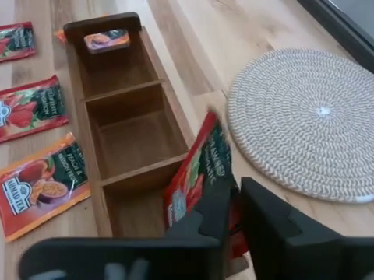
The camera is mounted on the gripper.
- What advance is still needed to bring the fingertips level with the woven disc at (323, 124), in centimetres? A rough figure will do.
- 15 centimetres.
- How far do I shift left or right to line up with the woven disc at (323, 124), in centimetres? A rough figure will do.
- 10 centimetres right.
